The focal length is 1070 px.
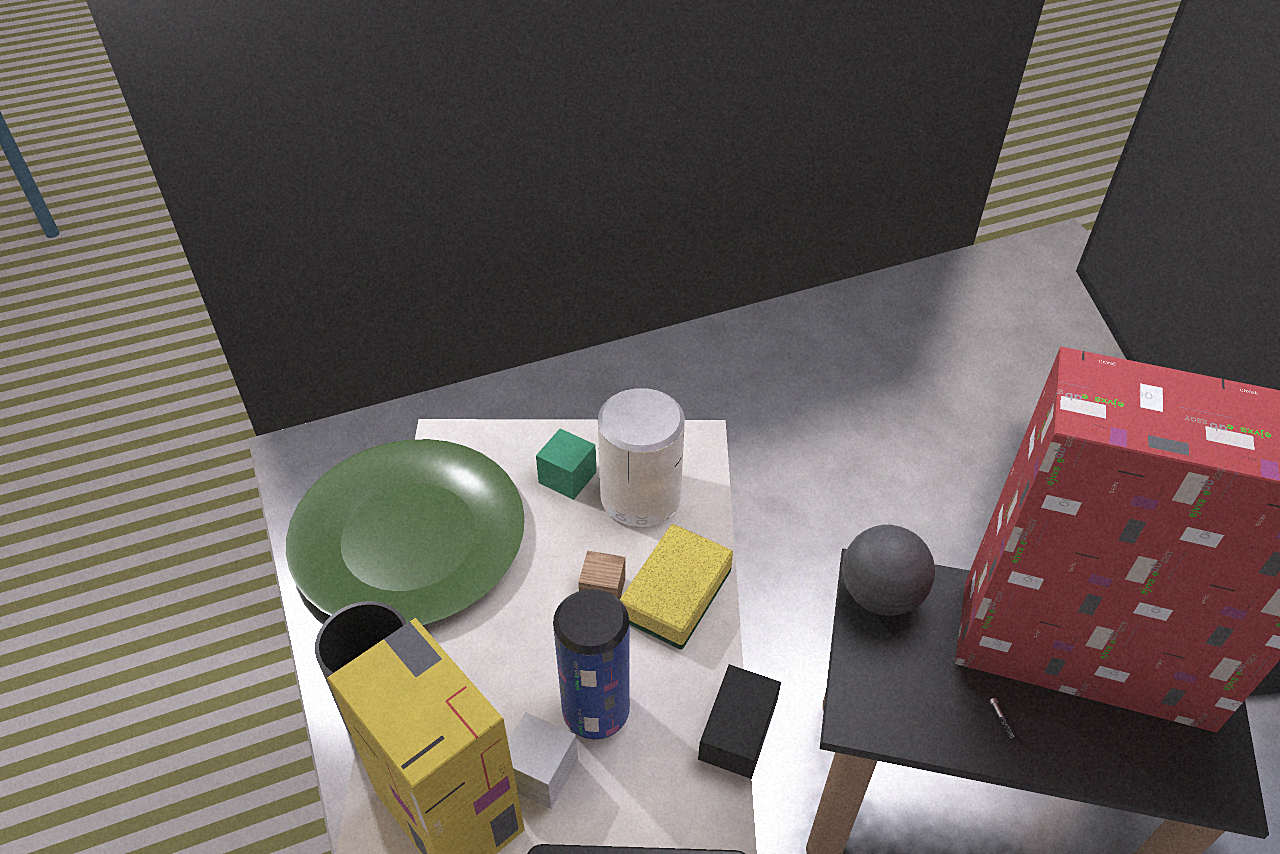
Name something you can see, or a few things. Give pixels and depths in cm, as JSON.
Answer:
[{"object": "block", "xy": [542, 758], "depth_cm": 77.0}]

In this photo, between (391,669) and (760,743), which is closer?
(391,669)

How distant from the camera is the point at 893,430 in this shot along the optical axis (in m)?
1.045

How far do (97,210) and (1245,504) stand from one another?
2.452 meters

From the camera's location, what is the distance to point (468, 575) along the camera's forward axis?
91.5 cm

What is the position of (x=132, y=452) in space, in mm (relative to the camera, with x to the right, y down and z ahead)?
(-901, 45, 1898)

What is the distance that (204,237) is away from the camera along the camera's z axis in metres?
1.049

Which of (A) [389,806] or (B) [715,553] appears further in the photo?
(B) [715,553]

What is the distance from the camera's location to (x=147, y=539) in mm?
1769

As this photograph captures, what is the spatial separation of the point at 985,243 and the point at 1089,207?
4.377 feet

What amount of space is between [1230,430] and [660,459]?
0.471 m

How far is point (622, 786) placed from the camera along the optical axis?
80.0 cm

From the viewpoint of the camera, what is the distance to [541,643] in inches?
34.72

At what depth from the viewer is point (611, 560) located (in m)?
0.898

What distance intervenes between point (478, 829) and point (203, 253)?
647mm

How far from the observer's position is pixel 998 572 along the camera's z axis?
58.6 cm

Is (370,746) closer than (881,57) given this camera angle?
Yes

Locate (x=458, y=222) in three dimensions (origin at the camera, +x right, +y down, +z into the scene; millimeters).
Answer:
(-195, -220, 1149)
